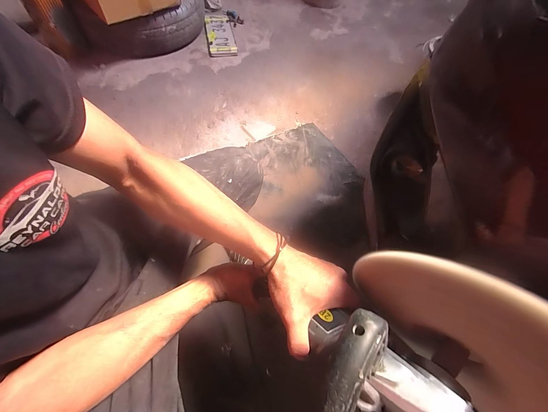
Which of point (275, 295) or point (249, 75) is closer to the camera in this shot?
point (275, 295)

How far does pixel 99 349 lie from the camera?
28.0cm

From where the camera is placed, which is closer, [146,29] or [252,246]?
[252,246]

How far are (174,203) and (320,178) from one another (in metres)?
0.684

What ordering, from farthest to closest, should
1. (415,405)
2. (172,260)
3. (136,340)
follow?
(172,260) → (136,340) → (415,405)

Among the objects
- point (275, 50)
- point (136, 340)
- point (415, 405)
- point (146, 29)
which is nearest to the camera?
point (415, 405)

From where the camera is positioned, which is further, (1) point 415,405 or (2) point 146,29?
(2) point 146,29

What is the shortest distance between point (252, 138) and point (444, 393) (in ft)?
3.015

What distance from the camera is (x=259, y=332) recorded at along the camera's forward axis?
2.024 ft

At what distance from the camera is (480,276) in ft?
0.633

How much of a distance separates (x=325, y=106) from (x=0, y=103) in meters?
1.087

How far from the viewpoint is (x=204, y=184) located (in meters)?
0.342

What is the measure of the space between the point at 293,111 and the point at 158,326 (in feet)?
3.217

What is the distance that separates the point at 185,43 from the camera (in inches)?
48.34

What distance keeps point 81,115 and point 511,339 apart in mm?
415

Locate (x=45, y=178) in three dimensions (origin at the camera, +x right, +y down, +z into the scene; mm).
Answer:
(-202, -24, 226)

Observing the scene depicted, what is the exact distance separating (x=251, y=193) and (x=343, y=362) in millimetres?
406

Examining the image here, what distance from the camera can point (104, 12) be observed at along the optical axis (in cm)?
88.2

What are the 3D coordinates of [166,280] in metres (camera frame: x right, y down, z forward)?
(-0.165, 0.114, 0.394)

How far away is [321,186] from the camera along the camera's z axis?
0.914 m

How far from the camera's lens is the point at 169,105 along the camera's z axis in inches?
41.44

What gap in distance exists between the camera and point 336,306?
300 millimetres

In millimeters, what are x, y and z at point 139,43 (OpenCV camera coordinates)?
(-551, -665, 1050)
